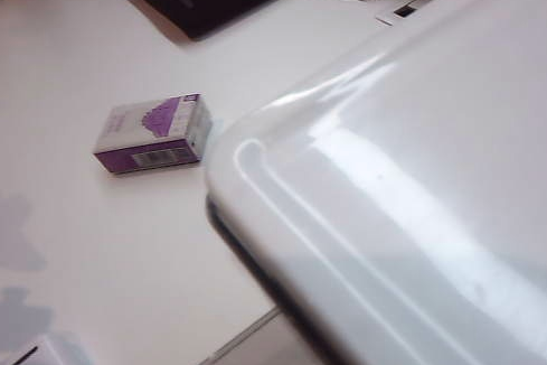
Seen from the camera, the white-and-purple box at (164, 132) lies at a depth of 37 centimetres.
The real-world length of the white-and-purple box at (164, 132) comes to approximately 8 centimetres.
